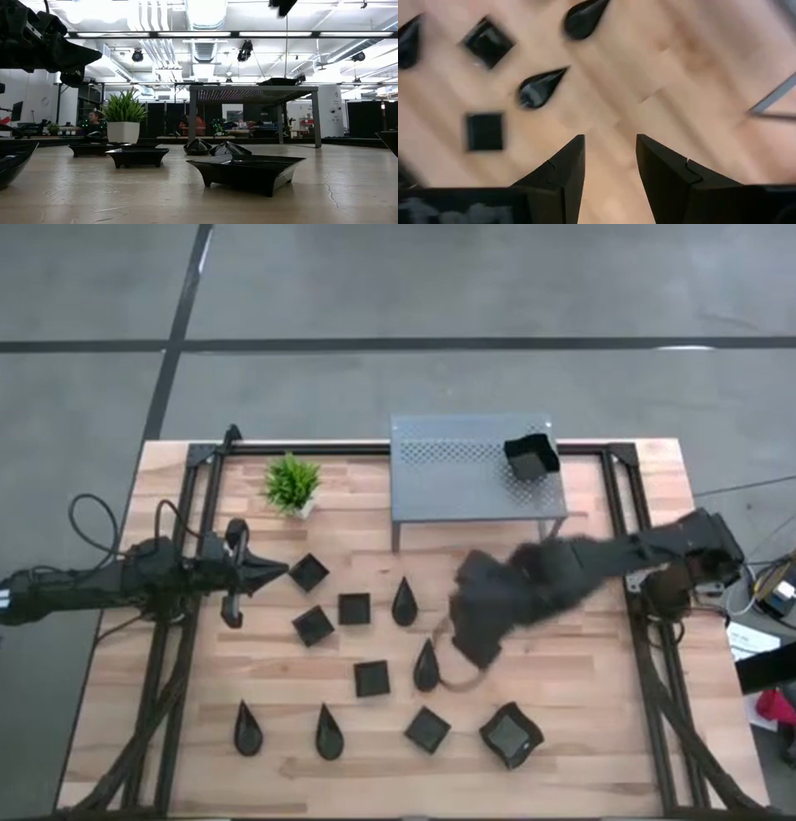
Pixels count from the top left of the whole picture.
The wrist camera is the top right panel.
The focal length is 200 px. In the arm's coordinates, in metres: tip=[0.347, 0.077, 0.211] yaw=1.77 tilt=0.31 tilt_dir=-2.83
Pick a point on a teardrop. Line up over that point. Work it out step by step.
Teardrop: at (542, 86)
Going straight down, the gripper lands at: (607, 114)
Offset right in the image ≈ -0.101 m
Offset up in the image ≈ 0.044 m
Image right, in the arm's axes = (cos(yaw), sin(yaw)) = (cos(1.77), sin(1.77)) = (-0.198, 0.980)
Image up, in the arm's axes = (-sin(yaw), cos(yaw)) = (-0.980, -0.198)
Move = offset right * image right + offset up * image up = -0.101 * (-0.198, 0.980) + 0.044 * (-0.980, -0.198) = (-0.023, -0.108) m
Target = tip + move = (0.347, 0.077) + (-0.023, -0.108) = (0.324, -0.031) m
Distance to move = sqrt((-0.023)^2 + (-0.108)^2) = 0.110 m
Lined up before moving (within 0.02 m)? 0.110 >= 0.02, so no
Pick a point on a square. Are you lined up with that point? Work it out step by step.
Square: at (485, 131)
Going straight down, the gripper lands at: (607, 114)
Offset right in the image ≈ -0.194 m
Offset up in the image ≈ -0.026 m
Image right, in the arm's axes = (cos(yaw), sin(yaw)) = (cos(1.77), sin(1.77)) = (-0.198, 0.980)
Image up, in the arm's axes = (-sin(yaw), cos(yaw)) = (-0.980, -0.198)
Move = offset right * image right + offset up * image up = -0.194 * (-0.198, 0.980) + (-0.026) * (-0.980, -0.198) = (0.064, -0.185) m
Target = tip + move = (0.347, 0.077) + (0.064, -0.185) = (0.411, -0.108) m
Distance to move = sqrt(0.064^2 + (-0.185)^2) = 0.196 m
Lined up (within 0.02 m)? 0.196 >= 0.02, so no
